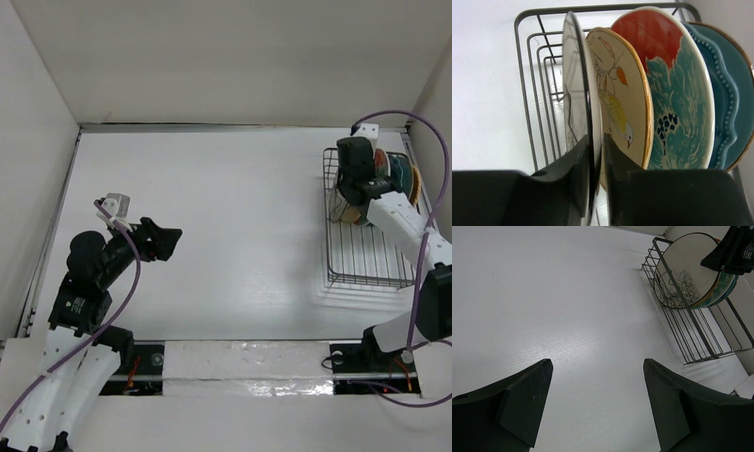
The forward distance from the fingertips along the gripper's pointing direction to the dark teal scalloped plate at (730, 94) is 3 cm.
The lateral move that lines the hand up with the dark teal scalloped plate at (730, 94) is 11 cm to the right.
